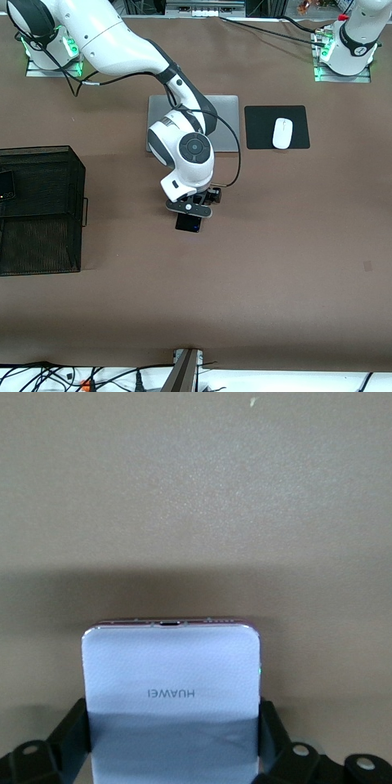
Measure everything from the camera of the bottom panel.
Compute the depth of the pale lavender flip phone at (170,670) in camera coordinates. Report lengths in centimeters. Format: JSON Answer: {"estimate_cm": 12.6}
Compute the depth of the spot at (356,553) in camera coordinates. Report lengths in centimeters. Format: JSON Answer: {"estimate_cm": 13.9}
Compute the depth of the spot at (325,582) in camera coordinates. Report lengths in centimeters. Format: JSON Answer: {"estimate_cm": 14.1}
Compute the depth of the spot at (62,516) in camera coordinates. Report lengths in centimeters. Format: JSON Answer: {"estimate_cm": 13.4}
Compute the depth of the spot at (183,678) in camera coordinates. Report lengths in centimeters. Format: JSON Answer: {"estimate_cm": 12.7}
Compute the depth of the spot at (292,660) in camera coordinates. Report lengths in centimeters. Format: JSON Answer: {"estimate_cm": 14.6}
